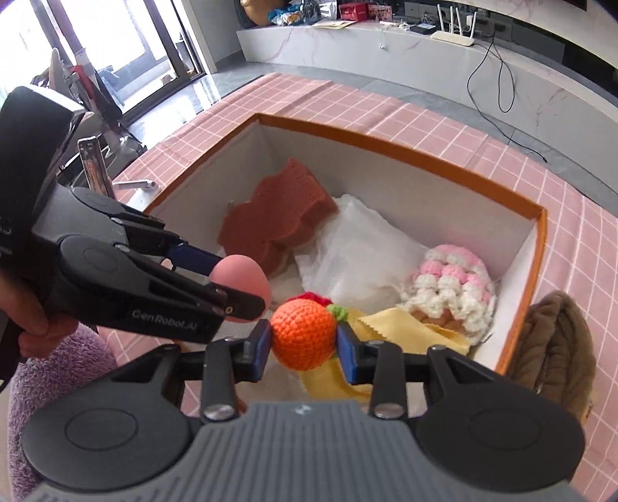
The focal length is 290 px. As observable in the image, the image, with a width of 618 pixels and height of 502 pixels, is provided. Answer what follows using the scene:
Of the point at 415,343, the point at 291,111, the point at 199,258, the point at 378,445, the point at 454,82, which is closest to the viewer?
the point at 378,445

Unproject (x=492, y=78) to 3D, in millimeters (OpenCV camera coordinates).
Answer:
(808, -785, 868)

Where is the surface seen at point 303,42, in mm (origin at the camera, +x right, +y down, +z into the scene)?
(-14, -1394, 1472)

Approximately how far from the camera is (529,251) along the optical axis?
16.3 cm

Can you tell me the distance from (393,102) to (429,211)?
0.328 metres

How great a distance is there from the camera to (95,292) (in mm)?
91

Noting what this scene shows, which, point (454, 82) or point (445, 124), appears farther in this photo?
point (454, 82)

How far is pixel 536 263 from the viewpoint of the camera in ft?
0.461

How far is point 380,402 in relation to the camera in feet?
0.201

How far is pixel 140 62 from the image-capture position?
5.972 feet

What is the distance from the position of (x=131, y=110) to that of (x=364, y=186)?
252.2 centimetres

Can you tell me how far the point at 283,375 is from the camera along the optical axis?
0.242 metres

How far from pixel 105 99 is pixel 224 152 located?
149.3 centimetres

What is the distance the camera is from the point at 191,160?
0.473 metres

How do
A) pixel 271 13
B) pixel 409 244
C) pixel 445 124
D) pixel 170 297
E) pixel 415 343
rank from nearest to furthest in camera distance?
pixel 170 297 < pixel 415 343 < pixel 409 244 < pixel 445 124 < pixel 271 13

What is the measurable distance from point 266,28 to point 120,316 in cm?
221.3

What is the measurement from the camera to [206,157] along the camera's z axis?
26.5 cm

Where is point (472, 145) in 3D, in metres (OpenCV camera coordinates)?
(0.256, -0.175, 0.363)

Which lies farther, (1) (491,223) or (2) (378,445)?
(1) (491,223)

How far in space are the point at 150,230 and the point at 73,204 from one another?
0.062 m

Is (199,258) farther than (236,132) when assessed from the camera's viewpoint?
No

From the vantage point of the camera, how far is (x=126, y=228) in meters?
0.163

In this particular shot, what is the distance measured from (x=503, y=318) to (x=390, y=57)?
1514 millimetres
